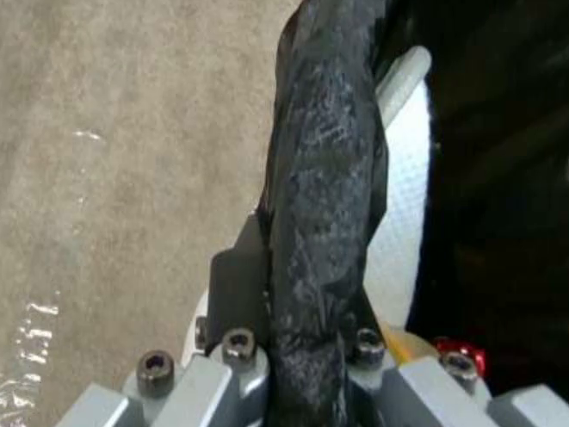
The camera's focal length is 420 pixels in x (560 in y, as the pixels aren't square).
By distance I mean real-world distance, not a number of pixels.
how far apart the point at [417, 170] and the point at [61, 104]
About 555 mm
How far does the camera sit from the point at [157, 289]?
About 522 mm
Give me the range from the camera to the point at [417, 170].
About 191 mm
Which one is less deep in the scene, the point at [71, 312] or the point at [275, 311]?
The point at [275, 311]
